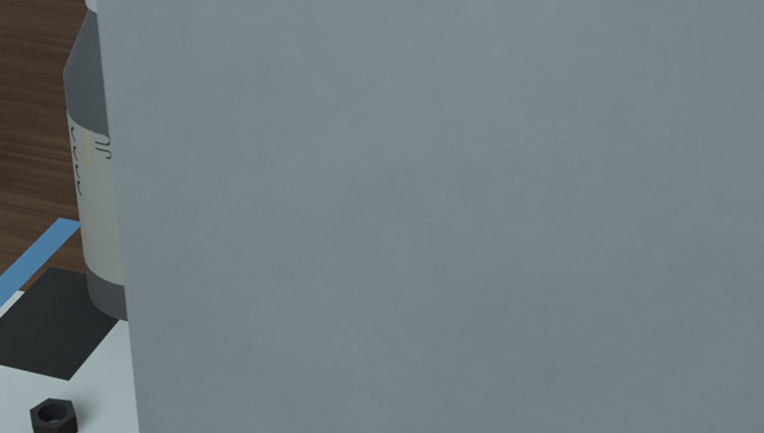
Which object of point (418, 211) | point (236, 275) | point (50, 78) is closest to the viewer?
point (418, 211)

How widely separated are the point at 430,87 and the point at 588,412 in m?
0.076

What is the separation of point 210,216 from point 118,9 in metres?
0.048

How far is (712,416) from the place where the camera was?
258mm

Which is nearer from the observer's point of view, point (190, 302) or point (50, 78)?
point (190, 302)

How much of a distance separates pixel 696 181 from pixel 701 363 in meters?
0.040

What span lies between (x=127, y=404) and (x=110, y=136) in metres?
0.155

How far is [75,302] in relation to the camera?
459 mm

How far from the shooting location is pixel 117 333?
0.445 m

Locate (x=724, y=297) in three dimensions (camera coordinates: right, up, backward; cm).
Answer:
(6.4, -1.5, -24.3)

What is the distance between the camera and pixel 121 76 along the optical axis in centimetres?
27.1

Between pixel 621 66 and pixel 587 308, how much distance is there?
5.2 centimetres

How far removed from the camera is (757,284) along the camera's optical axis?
0.786ft

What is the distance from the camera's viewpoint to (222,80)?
10.33 inches

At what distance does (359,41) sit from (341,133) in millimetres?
21

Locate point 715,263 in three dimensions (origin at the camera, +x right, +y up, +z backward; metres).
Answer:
(0.061, -0.009, -0.241)

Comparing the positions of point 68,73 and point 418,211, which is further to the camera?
point 68,73

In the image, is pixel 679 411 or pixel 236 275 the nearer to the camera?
pixel 679 411

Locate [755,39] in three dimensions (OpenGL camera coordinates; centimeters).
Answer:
(6.2, 2.9, -21.7)

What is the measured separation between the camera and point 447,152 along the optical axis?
0.251 metres

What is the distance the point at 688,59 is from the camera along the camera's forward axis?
22.3cm

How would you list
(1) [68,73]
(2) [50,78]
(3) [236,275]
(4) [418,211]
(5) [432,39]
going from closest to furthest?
(5) [432,39] → (4) [418,211] → (3) [236,275] → (1) [68,73] → (2) [50,78]

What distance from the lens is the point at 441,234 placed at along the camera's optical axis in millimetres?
261
